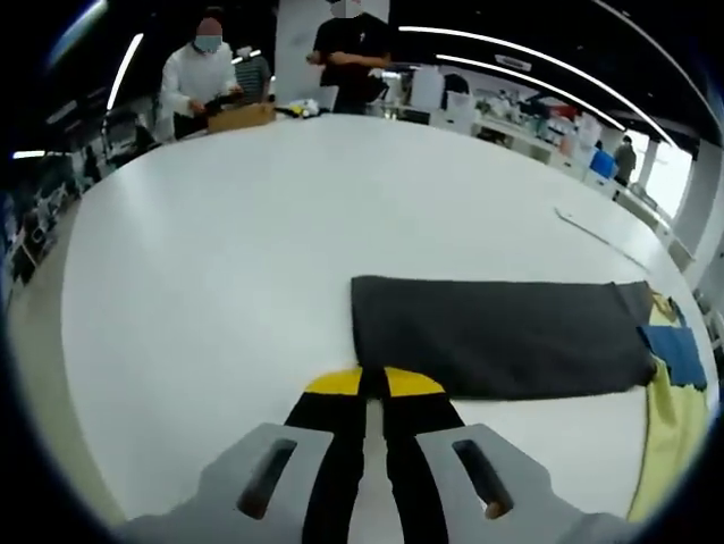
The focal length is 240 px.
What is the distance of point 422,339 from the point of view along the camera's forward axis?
14.2 cm

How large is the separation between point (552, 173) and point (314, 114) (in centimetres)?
97.6

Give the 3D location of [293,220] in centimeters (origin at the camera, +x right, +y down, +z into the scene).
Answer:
(-7.3, -5.4, 24.5)

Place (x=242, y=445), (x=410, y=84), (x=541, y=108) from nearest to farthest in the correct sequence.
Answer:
(x=242, y=445), (x=410, y=84), (x=541, y=108)

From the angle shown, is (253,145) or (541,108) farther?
(541,108)

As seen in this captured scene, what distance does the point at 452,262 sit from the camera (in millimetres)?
204

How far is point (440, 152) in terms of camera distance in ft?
1.64

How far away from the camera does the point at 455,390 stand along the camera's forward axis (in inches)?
4.52

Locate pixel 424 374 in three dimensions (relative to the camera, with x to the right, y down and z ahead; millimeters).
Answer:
(34, 57, 122)

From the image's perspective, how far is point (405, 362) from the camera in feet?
0.42

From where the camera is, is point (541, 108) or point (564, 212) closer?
point (564, 212)

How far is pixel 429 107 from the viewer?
1817 mm

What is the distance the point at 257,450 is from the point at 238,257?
0.18 metres

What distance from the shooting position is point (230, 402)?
10.8 centimetres

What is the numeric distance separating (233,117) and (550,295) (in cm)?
111.6

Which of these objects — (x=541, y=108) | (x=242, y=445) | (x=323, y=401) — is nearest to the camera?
(x=242, y=445)

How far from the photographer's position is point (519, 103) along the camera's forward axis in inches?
146.40

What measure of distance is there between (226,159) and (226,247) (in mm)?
371

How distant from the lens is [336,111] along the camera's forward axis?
1.03 metres

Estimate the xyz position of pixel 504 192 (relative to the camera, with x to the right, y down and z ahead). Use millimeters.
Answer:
(247, -138, 351)

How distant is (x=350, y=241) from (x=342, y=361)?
0.387 ft

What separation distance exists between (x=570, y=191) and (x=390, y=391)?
73.1 cm

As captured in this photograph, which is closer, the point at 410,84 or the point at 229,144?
the point at 229,144
